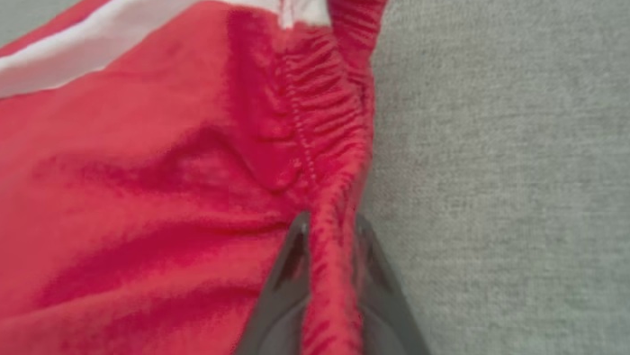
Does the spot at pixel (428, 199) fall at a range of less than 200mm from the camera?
Yes.
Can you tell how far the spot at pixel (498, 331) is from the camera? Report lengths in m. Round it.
From where the picture was taken, the spot at pixel (498, 331) is about 0.08m away.
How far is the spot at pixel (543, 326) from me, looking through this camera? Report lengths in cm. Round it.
From the viewpoint of this photo, the spot at pixel (543, 326) is 8cm away.
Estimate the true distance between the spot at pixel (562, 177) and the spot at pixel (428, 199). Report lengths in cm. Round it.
The 3D distance between the spot at pixel (562, 177) and the spot at pixel (428, 199) comes to 3cm.
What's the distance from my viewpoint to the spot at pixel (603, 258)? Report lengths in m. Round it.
From where the picture was taken, the spot at pixel (603, 258) is about 0.08m away.
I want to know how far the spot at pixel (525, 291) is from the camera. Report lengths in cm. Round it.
The spot at pixel (525, 291) appears at a camera distance of 8cm.
